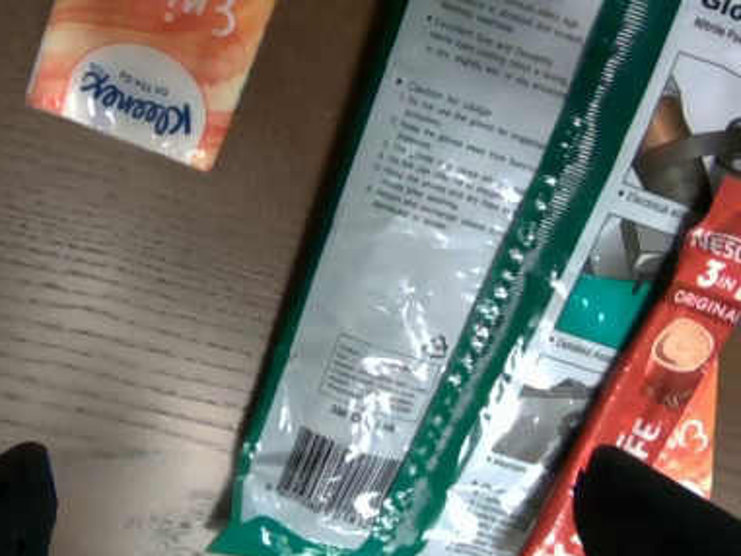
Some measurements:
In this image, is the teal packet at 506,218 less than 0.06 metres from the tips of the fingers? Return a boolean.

False

